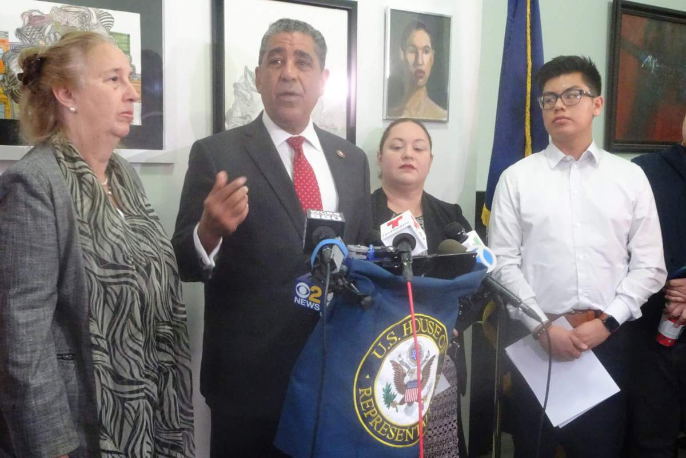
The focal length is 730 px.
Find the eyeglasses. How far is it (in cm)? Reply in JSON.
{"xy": [565, 96], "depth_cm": 190.6}
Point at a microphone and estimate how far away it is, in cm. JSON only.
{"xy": [490, 281], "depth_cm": 138.6}
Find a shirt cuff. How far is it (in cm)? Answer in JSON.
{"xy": [203, 254], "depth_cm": 145.4}
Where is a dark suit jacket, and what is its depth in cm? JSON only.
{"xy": [258, 264], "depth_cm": 155.0}
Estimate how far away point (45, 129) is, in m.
1.419
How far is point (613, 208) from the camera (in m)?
1.847
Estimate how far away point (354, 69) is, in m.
2.029
